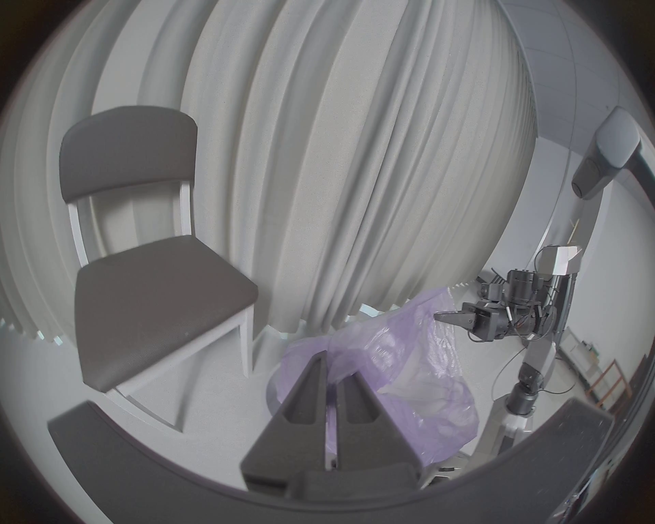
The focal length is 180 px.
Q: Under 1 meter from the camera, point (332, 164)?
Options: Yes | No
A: Yes
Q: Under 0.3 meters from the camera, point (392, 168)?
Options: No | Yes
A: No
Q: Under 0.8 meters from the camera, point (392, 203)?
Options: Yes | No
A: Yes
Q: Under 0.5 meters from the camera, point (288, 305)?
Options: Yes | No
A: No
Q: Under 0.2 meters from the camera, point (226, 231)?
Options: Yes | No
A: No
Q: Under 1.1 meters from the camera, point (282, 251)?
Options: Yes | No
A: Yes
